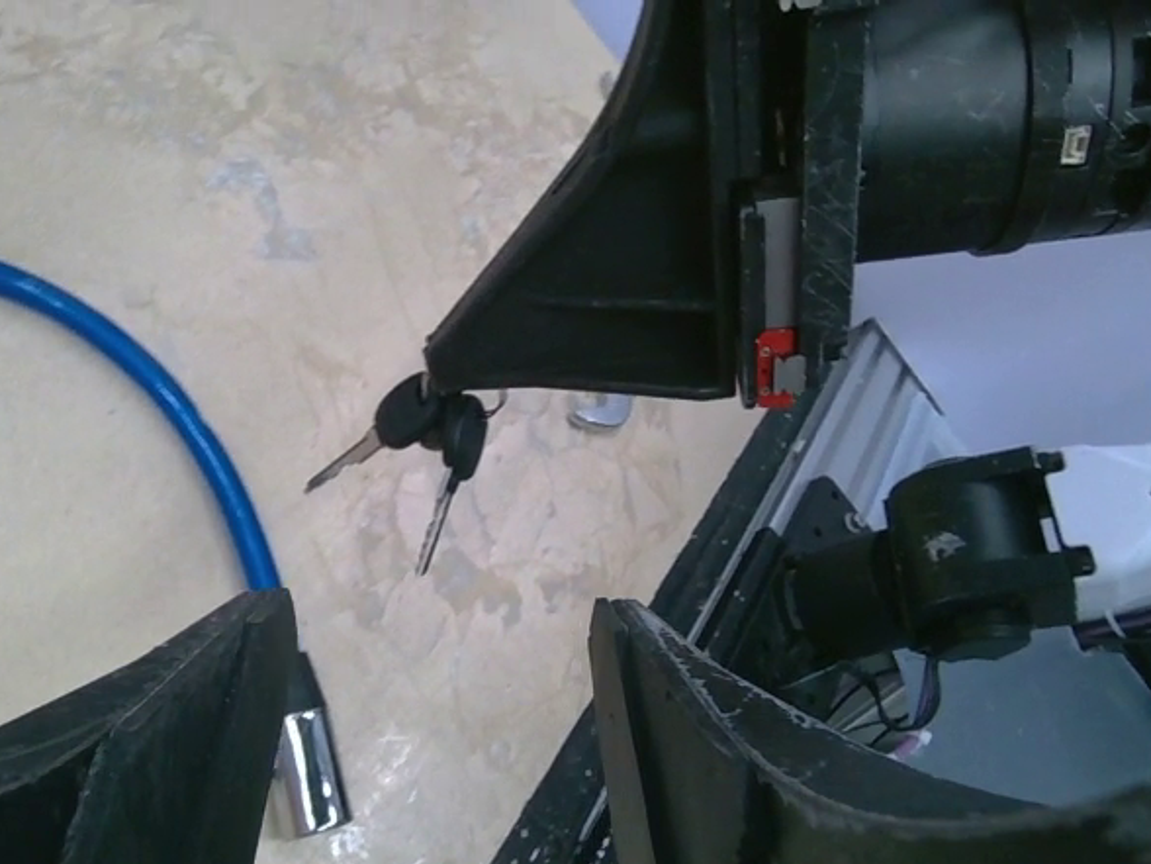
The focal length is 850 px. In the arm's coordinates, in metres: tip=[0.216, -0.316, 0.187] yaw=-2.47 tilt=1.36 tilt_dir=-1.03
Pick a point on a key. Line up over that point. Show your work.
Key: pixel (412, 406)
Spot straight below the gripper: (178, 757)
Offset right in the picture ≈ 0.023 m
Offset up in the picture ≈ 0.083 m
Picture right, in the arm's axes = (cos(yaw), sin(yaw)) = (cos(-2.47), sin(-2.47)) = (-0.783, -0.622)
Picture up, in the arm's axes = (-sin(yaw), cos(yaw)) = (0.622, -0.783)
Move = offset right * picture right + offset up * picture up = 0.023 * (-0.783, -0.622) + 0.083 * (0.622, -0.783) = (0.034, -0.079) m
Target = tip + move = (0.216, -0.316) + (0.034, -0.079) = (0.250, -0.395) m
Distance to move = sqrt(0.034^2 + (-0.079)^2) = 0.086 m
Lined up before the move (within 0.02 m)? 0.086 >= 0.02, so no
